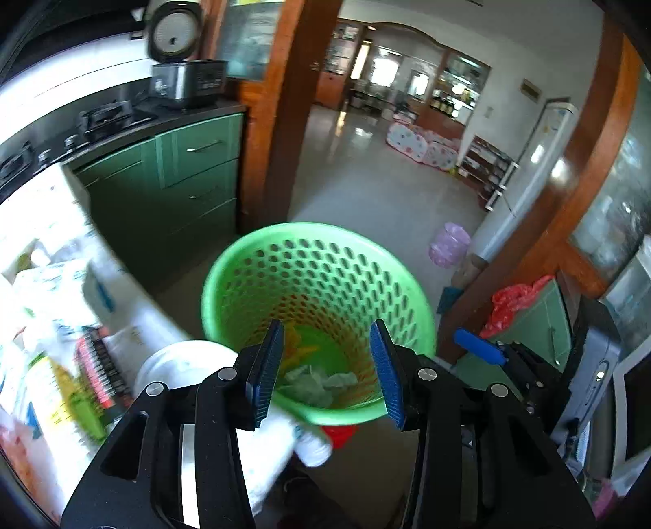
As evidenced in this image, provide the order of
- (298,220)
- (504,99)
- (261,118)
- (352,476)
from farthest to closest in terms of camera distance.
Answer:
1. (504,99)
2. (298,220)
3. (261,118)
4. (352,476)

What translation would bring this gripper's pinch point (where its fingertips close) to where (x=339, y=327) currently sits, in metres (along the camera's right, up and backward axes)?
(0.024, -0.089, -0.341)

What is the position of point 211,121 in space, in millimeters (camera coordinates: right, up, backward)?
(-426, 523, -748)

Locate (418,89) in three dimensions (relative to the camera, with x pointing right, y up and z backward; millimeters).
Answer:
(1825, 3484, -3931)

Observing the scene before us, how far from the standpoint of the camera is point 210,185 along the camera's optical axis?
95.5 centimetres

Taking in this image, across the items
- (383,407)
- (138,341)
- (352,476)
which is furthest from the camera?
(352,476)

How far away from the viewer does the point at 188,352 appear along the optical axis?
0.170 m

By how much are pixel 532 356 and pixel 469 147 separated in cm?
419.0

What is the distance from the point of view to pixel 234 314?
1.040 feet

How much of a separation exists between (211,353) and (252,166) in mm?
1049

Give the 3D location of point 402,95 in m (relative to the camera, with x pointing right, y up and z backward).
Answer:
(1.568, 3.517, -4.238)

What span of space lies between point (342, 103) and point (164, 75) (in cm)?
488.1

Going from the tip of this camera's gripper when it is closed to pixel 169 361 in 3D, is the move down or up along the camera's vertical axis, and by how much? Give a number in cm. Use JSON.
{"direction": "down", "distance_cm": 4.5}

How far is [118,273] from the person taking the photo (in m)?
0.205

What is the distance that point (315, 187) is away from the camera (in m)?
1.998

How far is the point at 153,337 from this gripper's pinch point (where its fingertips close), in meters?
0.163

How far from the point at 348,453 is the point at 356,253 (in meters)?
0.806

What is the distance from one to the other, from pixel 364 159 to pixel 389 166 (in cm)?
32.8

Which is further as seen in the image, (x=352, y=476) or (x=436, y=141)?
(x=436, y=141)

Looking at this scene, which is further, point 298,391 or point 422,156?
point 422,156

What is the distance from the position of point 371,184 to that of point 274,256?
2.157m

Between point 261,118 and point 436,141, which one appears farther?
point 436,141

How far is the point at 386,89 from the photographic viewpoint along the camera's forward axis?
174.29 inches

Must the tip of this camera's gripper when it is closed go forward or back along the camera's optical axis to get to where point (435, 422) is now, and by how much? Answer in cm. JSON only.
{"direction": "back", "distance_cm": 8.0}

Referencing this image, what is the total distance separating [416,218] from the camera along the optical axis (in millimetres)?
2099

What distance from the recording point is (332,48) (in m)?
3.765

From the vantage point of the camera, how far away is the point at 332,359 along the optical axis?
1.505 ft
